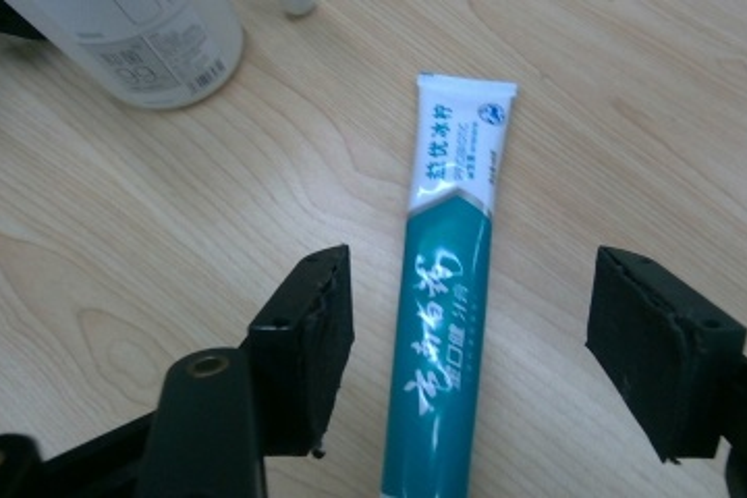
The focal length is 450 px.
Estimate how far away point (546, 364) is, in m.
0.18
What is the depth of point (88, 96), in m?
0.21
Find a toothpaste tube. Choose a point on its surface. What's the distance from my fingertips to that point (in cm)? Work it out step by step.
Where the fingertips would meet: pixel (468, 275), depth ~ 11.2 cm
Toothpaste tube: pixel (461, 104), depth ~ 19.9 cm
Forward = object depth - fingertip depth = 19.9 - 11.2 = 8.7 cm
Right of the fingertips ~ 0.4 cm
Down from the fingertips ~ -7.0 cm
Straight-line distance = sqrt(forward**2 + right**2 + down**2) = sqrt(8.7**2 + 0.4**2 + (-7.0)**2) = 11.2 cm
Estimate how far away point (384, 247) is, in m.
0.19
